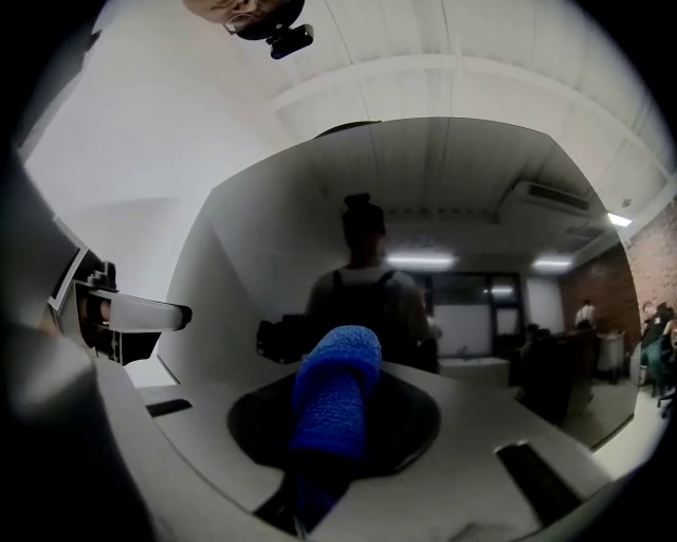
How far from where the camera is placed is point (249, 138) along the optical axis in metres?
0.82

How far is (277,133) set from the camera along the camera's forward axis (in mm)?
1060

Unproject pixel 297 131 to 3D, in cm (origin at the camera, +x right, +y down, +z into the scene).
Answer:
(-42.5, -143.8, 128.4)

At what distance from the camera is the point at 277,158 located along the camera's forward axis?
1.359 ft

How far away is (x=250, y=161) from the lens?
2.833 feet

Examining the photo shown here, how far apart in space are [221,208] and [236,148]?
70.0cm

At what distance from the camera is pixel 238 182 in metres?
0.46

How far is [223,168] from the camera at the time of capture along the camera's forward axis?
69.7 centimetres

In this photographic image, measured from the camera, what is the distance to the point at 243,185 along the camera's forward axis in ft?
1.40

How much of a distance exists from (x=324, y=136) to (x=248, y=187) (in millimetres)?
266

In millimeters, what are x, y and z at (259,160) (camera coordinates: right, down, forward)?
(-574, -813, 939)

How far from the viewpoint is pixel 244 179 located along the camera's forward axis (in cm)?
44.6

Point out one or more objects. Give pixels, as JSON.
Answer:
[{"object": "blue cloth", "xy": [337, 409]}]
